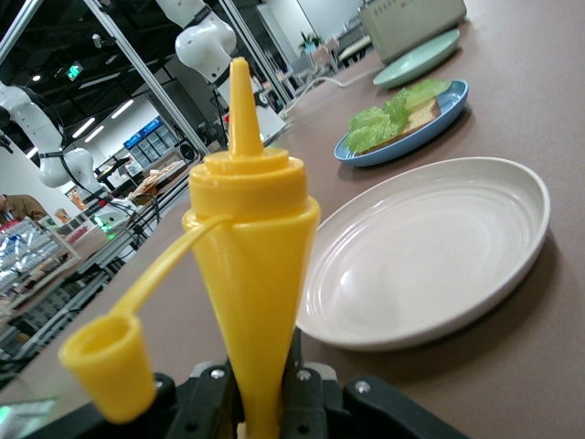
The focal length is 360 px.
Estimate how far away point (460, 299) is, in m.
0.210
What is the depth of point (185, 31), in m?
0.998
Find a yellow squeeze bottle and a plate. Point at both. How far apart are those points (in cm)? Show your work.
Yellow squeeze bottle: at (252, 260), depth ~ 9.8 cm
Plate: at (427, 249), depth ~ 26.6 cm
Offset in the image plane ~ 11.2 cm
Depth offset = 26.6 - 9.8 = 16.8 cm
Distance = sqrt(offset in the image plane**2 + depth offset**2) = sqrt(11.2**2 + 16.8**2) = 20.2 cm
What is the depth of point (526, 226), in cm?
21.9
